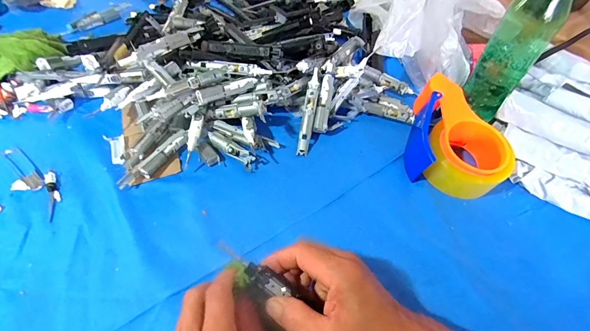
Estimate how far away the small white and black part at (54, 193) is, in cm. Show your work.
Edges: (46, 173), (52, 221)
True span ≈ 6.0 cm
Span in the image = √((52 − 46)² + (221 − 173)²) = 48 px
Focal length ≈ 310 px
Distance = focal length × true span ÷ span in the image = 310 × 6.0 ÷ 48 = 38.8 cm
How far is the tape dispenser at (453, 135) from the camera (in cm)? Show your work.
Edges: (424, 87), (506, 179)
True span ≈ 16.6 cm
Span in the image = √((506 − 424)² + (179 − 87)²) = 123 px
Distance = focal length × true span ÷ span in the image = 310 × 16.6 ÷ 123 = 41.8 cm
